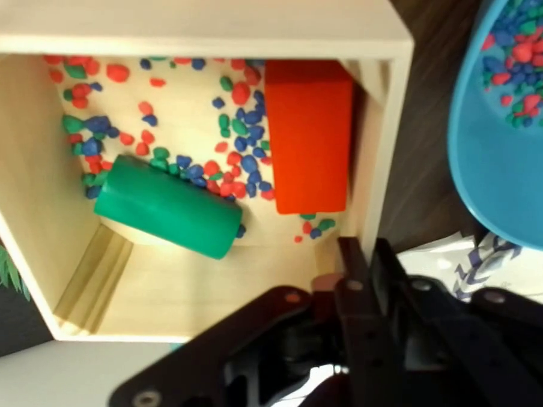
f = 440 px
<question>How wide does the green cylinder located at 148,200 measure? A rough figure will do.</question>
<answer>0.03 m</answer>
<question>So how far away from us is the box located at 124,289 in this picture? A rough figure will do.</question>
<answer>0.21 m</answer>
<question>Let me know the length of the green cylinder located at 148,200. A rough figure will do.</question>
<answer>0.06 m</answer>
